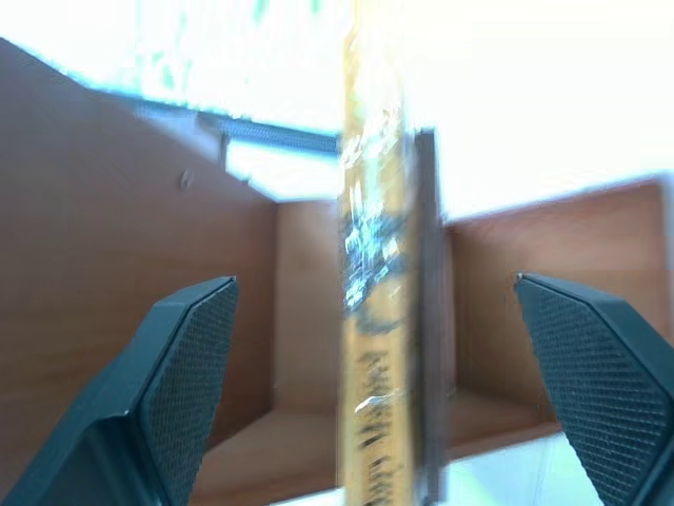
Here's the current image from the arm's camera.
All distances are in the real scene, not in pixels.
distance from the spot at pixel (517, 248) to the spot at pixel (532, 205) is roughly 3.6 centimeters
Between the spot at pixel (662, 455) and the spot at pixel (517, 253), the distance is 29.0 centimeters.
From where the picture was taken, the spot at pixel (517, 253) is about 33.3 centimeters away.
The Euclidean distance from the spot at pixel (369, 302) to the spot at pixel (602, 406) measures 5.8 centimeters.
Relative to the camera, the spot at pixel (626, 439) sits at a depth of 6.9 centimeters.
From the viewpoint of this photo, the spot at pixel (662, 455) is 6.1 centimeters away.
